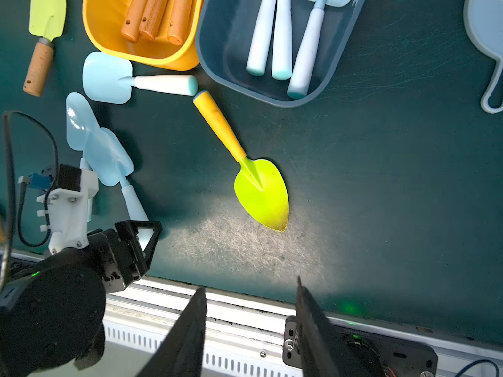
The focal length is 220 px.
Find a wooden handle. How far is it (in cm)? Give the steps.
Position in the image: (44, 52)
Edge pixels: (31, 94), (47, 40)
Apparent size = sqrt((47 - 31)^2 + (94 - 40)^2) = 56 px
Real size: about 8.7 cm
Depth = focal length * real size / apparent size = 220 * 8.7 / 56 = 34.2 cm
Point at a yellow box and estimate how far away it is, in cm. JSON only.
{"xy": [104, 13], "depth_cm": 29.7}
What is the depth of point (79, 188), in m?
0.244
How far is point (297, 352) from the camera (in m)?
0.310
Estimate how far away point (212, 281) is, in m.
0.354
